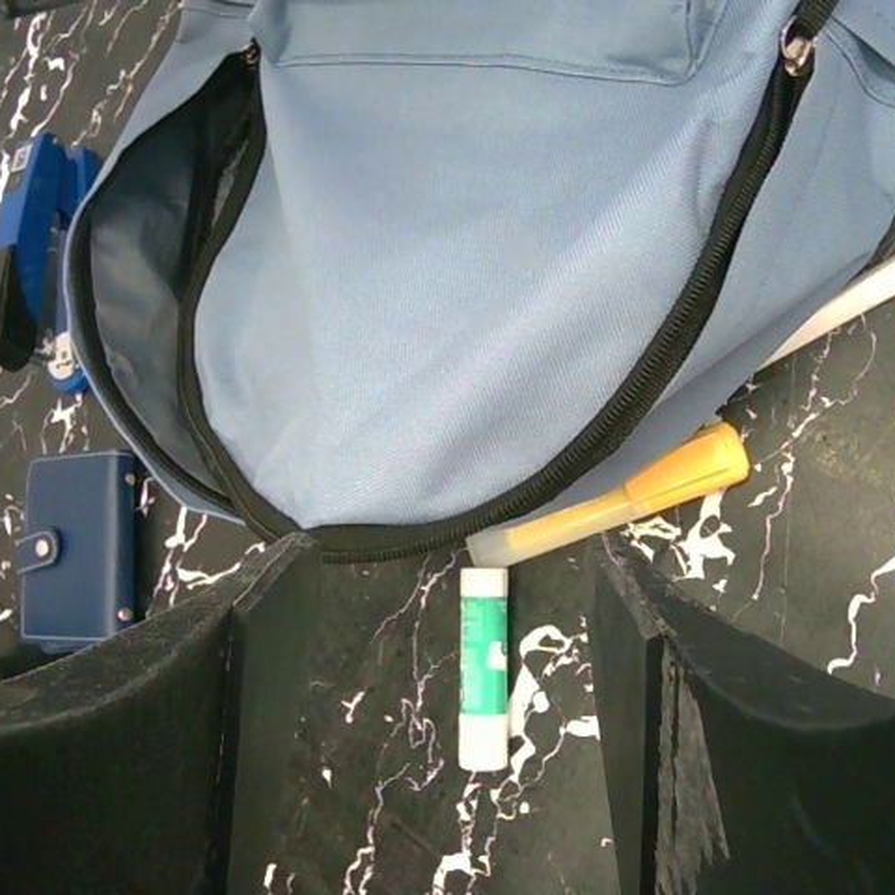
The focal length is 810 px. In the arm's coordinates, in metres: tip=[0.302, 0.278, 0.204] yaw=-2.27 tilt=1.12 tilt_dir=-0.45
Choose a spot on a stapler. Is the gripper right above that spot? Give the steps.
Stapler: pixel (19, 308)
Going straight down, the gripper lands at: (679, 578)
Offset right in the image ≈ -0.334 m
Offset up in the image ≈ 0.149 m
Image right, in the arm's axes = (cos(yaw), sin(yaw)) = (cos(-2.27), sin(-2.27)) = (-0.644, -0.765)
Image up, in the arm's axes = (-sin(yaw), cos(yaw)) = (0.765, -0.644)
Move = offset right × image right + offset up × image up = -0.334 × (-0.644, -0.765) + 0.149 × (0.765, -0.644) = (0.329, 0.160) m
New position = tip + move = (0.302, 0.278) + (0.329, 0.160) = (0.631, 0.438) m
Distance to move = √(0.329² + 0.160²) = 0.366 m
Lined up (within 0.02 m)? 0.366 ≥ 0.02, so no
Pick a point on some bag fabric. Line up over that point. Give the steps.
Bag fabric: pixel (468, 224)
Going straight down, the gripper lands at: (679, 578)
Offset right in the image ≈ -0.036 m
Offset up in the image ≈ 0.108 m
Image right, in the arm's axes = (cos(yaw), sin(yaw)) = (cos(-2.27), sin(-2.27)) = (-0.644, -0.765)
Image up, in the arm's axes = (-sin(yaw), cos(yaw)) = (0.765, -0.644)
Move = offset right × image right + offset up × image up = -0.036 × (-0.644, -0.765) + 0.108 × (0.765, -0.644) = (0.106, -0.042) m
New position = tip + move = (0.302, 0.278) + (0.106, -0.042) = (0.408, 0.236) m
Distance to move = √(0.106² + (-0.042)²) = 0.114 m
Already lined up (within 0.02 m)? 0.114 ≥ 0.02, so no
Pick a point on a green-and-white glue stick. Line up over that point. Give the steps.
Green-and-white glue stick: pixel (485, 582)
Going straight down, the gripper lands at: (679, 578)
Offset right in the image ≈ -0.075 m
Offset up in the image ≈ -0.001 m
Image right, in the arm's axes = (cos(yaw), sin(yaw)) = (cos(-2.27), sin(-2.27)) = (-0.644, -0.765)
Image up, in the arm's axes = (-sin(yaw), cos(yaw)) = (0.765, -0.644)
Move = offset right × image right + offset up × image up = -0.075 × (-0.644, -0.765) + (-0.001) × (0.765, -0.644) = (0.048, 0.058) m
New position = tip + move = (0.302, 0.278) + (0.048, 0.058) = (0.350, 0.336) m
Distance to move = √(0.048² + 0.058²) = 0.075 m
Already lined up (within 0.02 m)? 0.075 ≥ 0.02, so no
